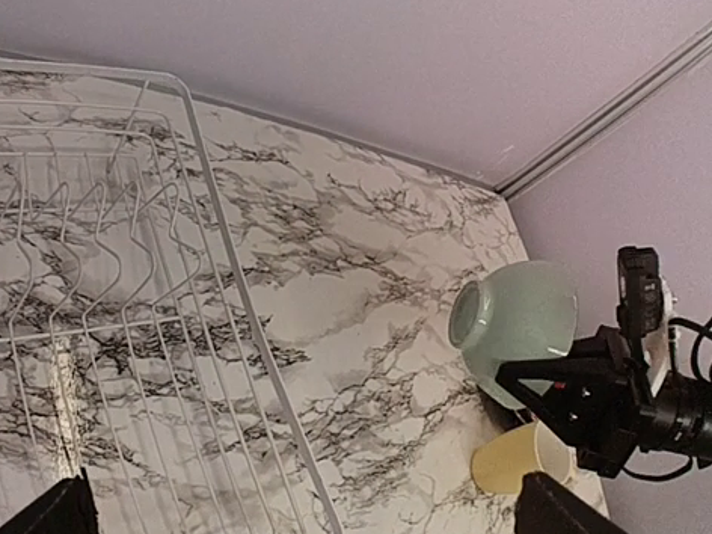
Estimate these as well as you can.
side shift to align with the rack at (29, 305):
left 9 in
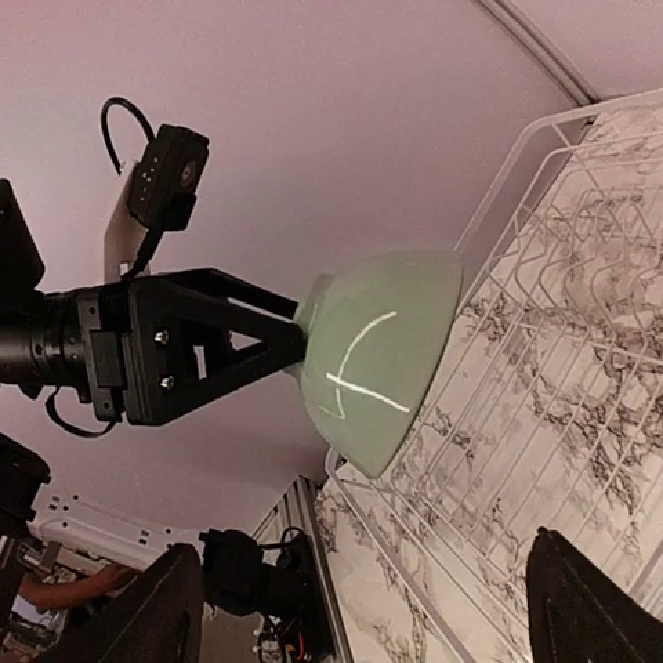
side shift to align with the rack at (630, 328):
right 9 in
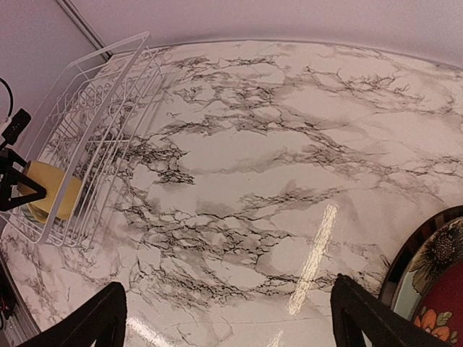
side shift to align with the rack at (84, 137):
left 8 in
